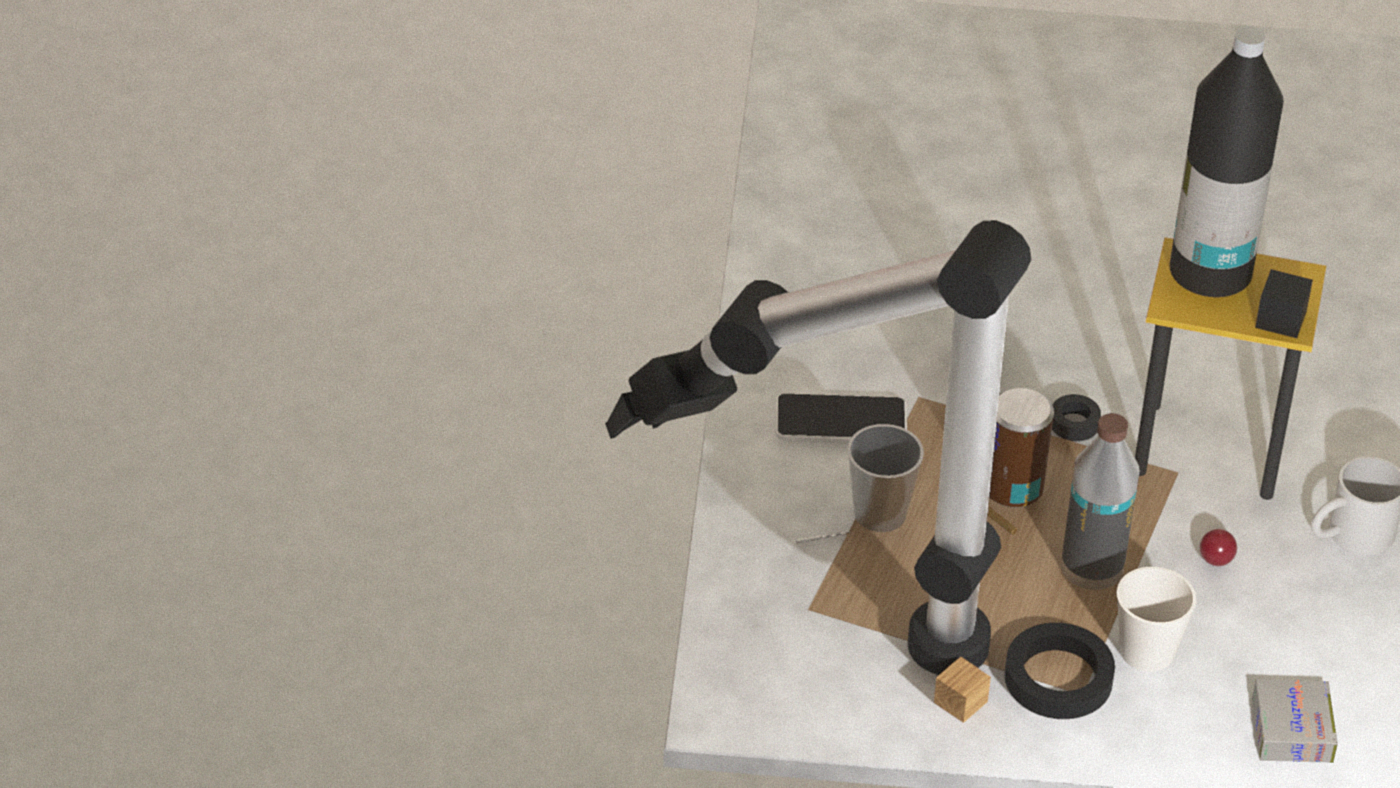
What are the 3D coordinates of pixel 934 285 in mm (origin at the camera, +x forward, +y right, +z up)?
(3230, 217, 101)

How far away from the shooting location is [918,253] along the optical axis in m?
4.027

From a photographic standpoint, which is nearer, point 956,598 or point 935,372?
point 956,598

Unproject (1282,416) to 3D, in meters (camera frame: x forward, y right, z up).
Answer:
(3.665, 0.613, -0.024)

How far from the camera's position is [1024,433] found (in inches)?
143.75

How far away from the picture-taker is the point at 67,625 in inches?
187.93

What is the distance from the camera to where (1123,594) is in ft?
11.661

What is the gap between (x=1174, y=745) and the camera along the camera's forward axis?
350.0cm

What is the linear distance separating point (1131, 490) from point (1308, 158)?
2.525 ft

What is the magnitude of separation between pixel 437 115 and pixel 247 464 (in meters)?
0.827

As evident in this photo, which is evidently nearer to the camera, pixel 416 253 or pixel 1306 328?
pixel 1306 328

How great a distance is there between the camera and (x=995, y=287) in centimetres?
318.4

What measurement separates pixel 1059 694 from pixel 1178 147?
918 mm

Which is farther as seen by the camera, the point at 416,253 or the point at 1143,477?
the point at 416,253

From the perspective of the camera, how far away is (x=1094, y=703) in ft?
11.542

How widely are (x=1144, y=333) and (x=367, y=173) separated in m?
1.867

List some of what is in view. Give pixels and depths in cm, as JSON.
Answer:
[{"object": "cup", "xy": [1153, 616], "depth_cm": 359.4}]

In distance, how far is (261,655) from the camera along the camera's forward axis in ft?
15.558
